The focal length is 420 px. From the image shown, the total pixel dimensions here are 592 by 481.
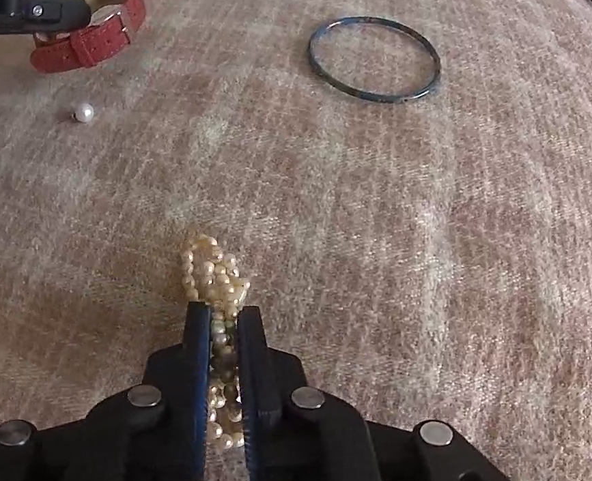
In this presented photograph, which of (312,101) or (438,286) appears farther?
(312,101)

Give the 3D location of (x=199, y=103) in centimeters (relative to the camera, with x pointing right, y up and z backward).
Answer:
(-4.2, 6.2, -17.9)

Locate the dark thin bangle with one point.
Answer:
(374, 61)

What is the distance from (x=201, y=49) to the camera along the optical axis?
0.199m

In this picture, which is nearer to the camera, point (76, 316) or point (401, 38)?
point (76, 316)

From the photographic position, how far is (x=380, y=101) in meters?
0.184

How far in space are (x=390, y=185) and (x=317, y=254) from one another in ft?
0.138

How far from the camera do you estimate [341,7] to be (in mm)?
225

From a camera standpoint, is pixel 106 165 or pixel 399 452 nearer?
pixel 399 452

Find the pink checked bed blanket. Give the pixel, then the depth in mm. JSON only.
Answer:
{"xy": [518, 264], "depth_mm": 149}

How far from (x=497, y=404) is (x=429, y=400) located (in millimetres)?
27

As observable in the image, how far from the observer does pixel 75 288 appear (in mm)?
134

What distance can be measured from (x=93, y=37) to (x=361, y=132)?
125 millimetres

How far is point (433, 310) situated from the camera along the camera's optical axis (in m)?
0.139

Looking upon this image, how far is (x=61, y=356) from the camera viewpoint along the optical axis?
0.403ft

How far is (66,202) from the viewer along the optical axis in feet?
0.493

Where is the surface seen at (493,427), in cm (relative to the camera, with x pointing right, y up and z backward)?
(7.0, -6.3, -12.2)

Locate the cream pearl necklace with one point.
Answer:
(217,277)

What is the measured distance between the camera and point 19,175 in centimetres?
15.6

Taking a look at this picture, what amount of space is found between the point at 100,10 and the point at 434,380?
0.225m
